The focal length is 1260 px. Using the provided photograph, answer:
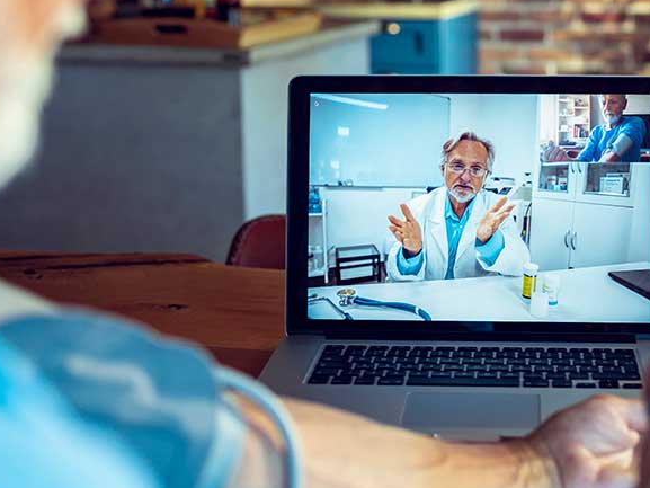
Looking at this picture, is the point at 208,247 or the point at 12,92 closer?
the point at 12,92

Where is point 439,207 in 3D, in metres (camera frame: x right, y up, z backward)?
(0.12, 0.04, -1.26)

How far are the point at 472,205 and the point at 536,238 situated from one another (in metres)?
0.07

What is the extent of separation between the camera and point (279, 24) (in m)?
3.57

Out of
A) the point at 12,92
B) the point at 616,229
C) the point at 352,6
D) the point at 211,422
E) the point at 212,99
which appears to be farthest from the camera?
the point at 352,6

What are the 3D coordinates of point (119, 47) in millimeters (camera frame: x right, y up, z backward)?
(-551, 531, -3480)

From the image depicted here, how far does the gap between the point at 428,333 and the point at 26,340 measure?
577 millimetres

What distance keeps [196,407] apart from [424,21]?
416cm

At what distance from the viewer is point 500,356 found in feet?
3.96

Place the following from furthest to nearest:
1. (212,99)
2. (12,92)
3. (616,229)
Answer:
(212,99)
(616,229)
(12,92)

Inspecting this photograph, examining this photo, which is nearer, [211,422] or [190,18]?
[211,422]

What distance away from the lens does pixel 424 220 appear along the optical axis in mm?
1263

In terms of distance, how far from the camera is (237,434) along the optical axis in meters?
0.81

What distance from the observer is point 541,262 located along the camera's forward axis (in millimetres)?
1240

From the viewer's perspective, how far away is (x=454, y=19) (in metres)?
4.95

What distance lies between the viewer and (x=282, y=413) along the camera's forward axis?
67 cm

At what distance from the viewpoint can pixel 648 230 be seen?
1.24 metres

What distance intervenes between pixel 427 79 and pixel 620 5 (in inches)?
157

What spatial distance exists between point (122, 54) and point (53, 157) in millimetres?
356

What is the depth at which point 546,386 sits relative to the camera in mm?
1147

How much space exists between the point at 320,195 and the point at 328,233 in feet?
0.13

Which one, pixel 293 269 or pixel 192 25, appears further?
pixel 192 25

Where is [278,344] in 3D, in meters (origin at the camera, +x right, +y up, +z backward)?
(-0.05, -0.10, -1.29)
